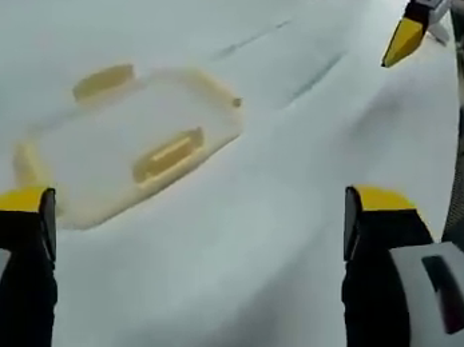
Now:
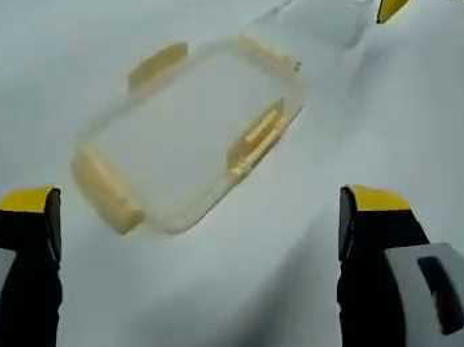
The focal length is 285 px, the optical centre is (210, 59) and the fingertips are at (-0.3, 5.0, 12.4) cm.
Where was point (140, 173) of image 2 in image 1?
[67, 175]
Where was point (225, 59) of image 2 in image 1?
[170, 86]
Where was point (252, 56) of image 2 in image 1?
[195, 87]
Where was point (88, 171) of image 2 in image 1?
[25, 168]
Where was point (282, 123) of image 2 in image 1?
[204, 150]
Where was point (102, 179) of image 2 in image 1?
[34, 176]
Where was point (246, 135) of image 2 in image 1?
[153, 155]
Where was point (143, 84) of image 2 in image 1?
[84, 98]
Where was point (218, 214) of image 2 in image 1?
[123, 222]
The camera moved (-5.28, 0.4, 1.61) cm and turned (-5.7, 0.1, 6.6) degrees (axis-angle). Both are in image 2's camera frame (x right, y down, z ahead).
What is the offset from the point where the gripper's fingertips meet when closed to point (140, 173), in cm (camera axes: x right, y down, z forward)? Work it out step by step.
Match in image 1: (67, 175)
Lens distortion: too large to triangulate
Depth ~ 17.6 cm
Right of the camera ~ -4.7 cm
Down from the camera ~ 7.7 cm
Offset = (right, down, depth) - fingertips = (-4.7, 7.7, 17.6) - (-0.3, 5.0, 12.4) = (-4.4, 2.7, 5.2) cm
Would closing now pinch that exact spot? no
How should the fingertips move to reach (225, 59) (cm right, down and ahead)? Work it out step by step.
Match in image 1: (170, 86)
Lens distortion: small
With the camera's turn undone = (170, 86) rotated by (5.7, -0.1, -6.6) degrees = (171, 62)
Shift in x = 171 - 225 = -54 px
Pixels from centre = 171 - 210 = -39 px
Depth = (focal length * move right - pixels from centre * move ahead) / shift = (285 * (-5.28) - (-39) * 1.61) / (-54) = (-1504.8 - (-62.79)) / (-54) = -1442.01 / (-54) = 26.7 cm
Right of the camera = (x - centre x) * depth / focal length = (225 - 210) * 26.7 / 285 = 1.4 cm
Down from the camera = (y - centre y) * depth / focal length = (59 - 59) * 26.7 / 285 = 0.0 cm
Offset = (right, down, depth) - fingertips = (1.4, 0.0, 26.7) - (-0.3, 5.0, 12.4) = (1.7, -5.0, 14.3) cm
Would closing now pinch that exact spot? no
